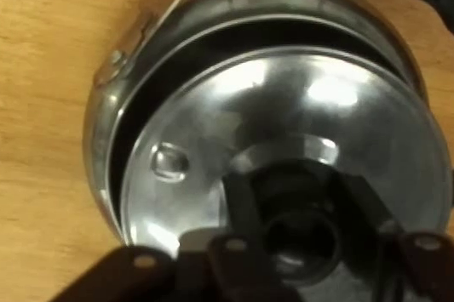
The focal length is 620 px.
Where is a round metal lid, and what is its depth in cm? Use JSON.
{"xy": [295, 102], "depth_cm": 16.6}
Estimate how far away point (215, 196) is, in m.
0.175
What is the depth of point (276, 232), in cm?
15.9
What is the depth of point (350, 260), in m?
0.162
